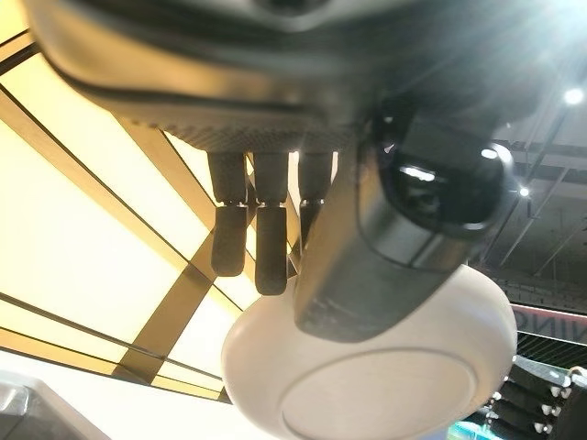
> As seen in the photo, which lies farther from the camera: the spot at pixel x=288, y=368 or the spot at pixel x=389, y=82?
The spot at pixel x=288, y=368
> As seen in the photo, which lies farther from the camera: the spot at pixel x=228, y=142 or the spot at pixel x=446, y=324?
The spot at pixel x=446, y=324
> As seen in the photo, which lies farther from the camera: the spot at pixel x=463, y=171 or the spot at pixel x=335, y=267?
The spot at pixel x=335, y=267
